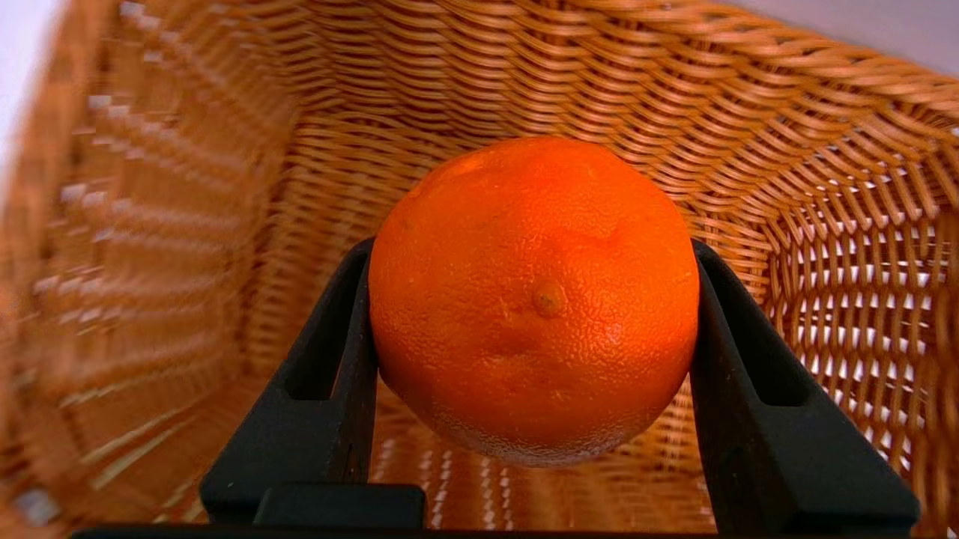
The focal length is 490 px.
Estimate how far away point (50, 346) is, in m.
0.13
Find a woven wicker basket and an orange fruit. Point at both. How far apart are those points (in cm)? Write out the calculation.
Woven wicker basket: pixel (241, 122), depth ~ 18.3 cm
Orange fruit: pixel (534, 275), depth ~ 8.0 cm
Difference in the image plane ~ 11.5 cm
Depth difference = 18.3 - 8.0 = 10.3 cm
Distance = sqrt(difference in the image plane**2 + depth difference**2) = sqrt(11.5**2 + 10.3**2) = 15.4 cm
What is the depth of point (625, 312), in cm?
8.1
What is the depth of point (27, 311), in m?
0.13
